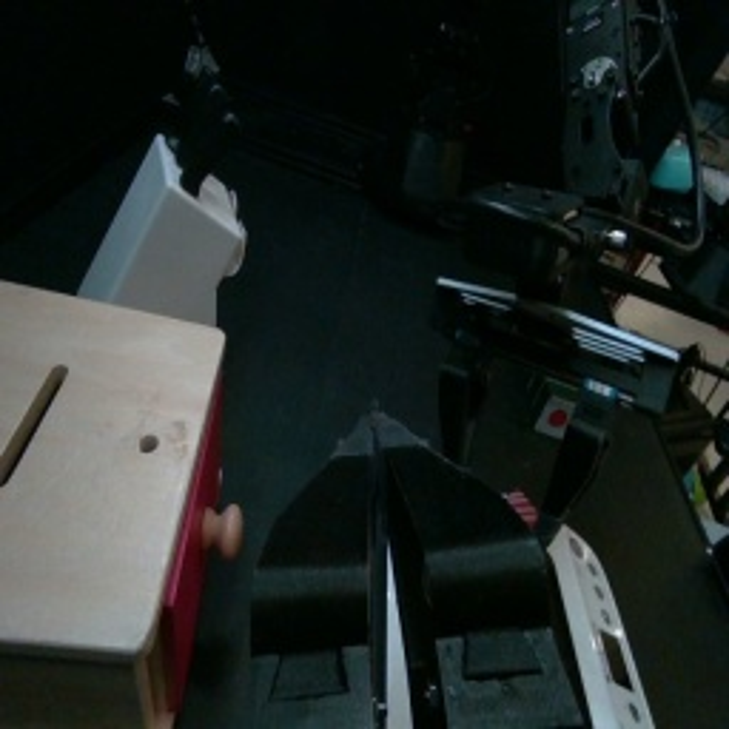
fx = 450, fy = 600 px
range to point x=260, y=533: 33 centimeters
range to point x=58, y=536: 18 centimeters
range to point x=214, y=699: 26 centimeters
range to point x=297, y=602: 6 centimeters
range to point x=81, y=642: 16 centimeters
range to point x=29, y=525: 18 centimeters
